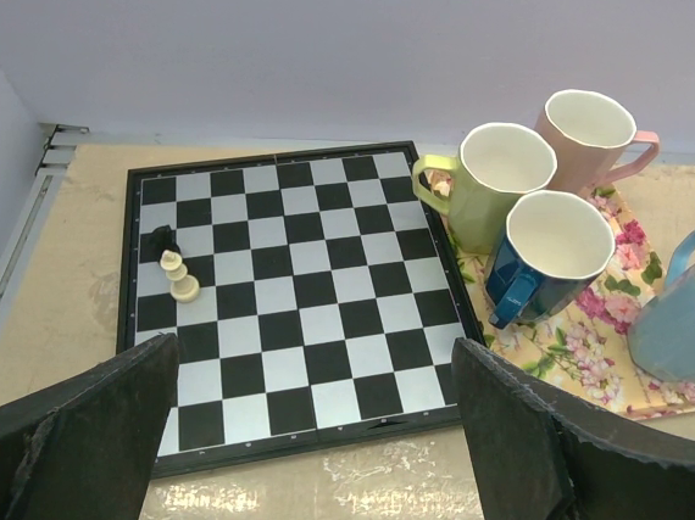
- Does the yellow-green cup come after or before the image centre in a left-to-right scan?
= after
- If the camera panned left, would the yellow-green cup's distance from the centre of the view grow?
= yes
- To centre the floral tray at (x=574, y=351) in a zoomed-in view, which direction should the image itself be dragged, right or left?
= left
